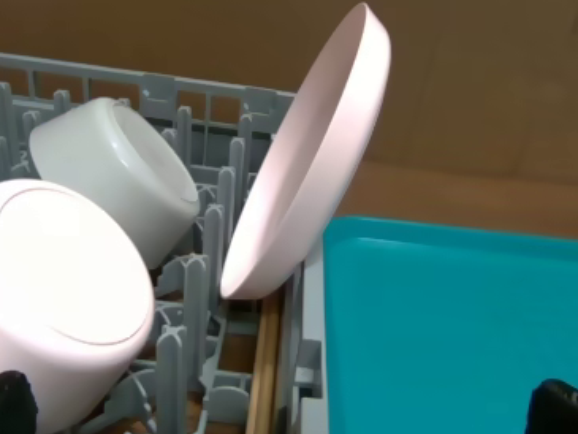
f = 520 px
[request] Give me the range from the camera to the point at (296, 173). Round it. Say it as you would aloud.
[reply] fourteen inches
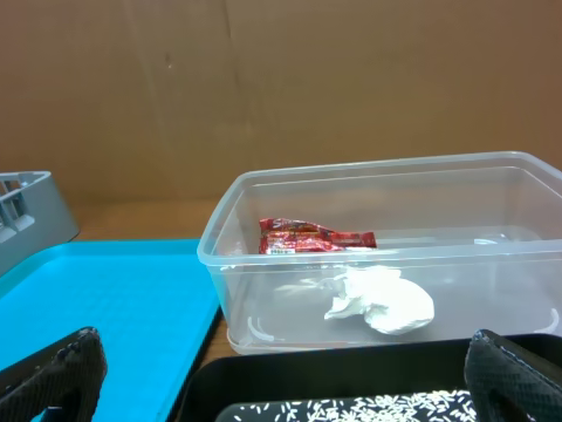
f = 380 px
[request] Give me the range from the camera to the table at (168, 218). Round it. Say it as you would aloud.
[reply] twenty-four inches
